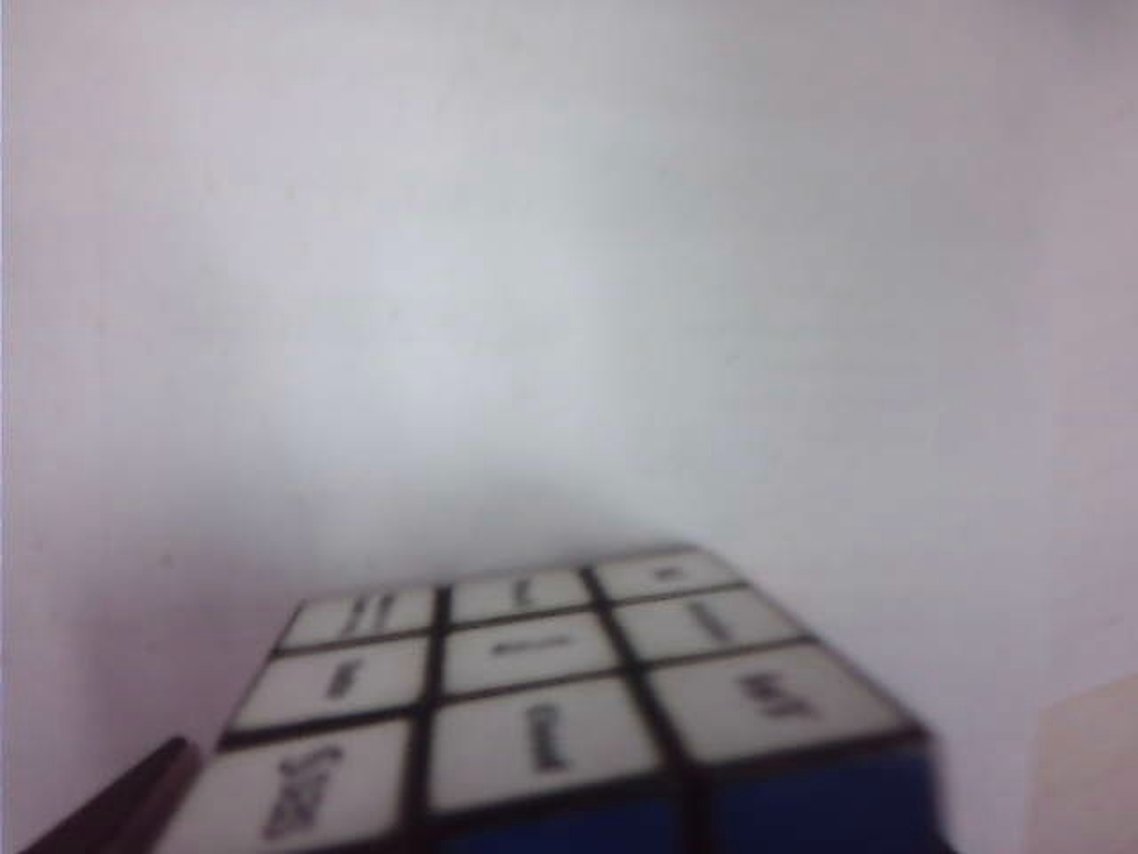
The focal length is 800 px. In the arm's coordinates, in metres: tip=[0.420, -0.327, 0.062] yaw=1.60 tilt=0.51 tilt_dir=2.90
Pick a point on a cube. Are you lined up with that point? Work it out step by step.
Cube: at (552, 705)
Spot straight below the gripper: (497, 694)
Error right in the image ≈ 0.002 m
Error up in the image ≈ 0.015 m
Image right, in the arm's axes = (cos(yaw), sin(yaw)) = (cos(1.60), sin(1.60)) = (-0.029, 1.000)
Image up, in the arm's axes = (-sin(yaw), cos(yaw)) = (-1.000, -0.029)
Move = error right × image right + error up × image up = 0.002 × (-0.029, 1.000) + 0.015 × (-1.000, -0.029) = (-0.015, 0.002) m
New position = tip + move = (0.420, -0.327) + (-0.015, 0.002) = (0.405, -0.325) m
Distance to move = √((-0.015)² + 0.002²) = 0.015 m
Lined up (within 0.02 m)? 0.015 < 0.02, so yes
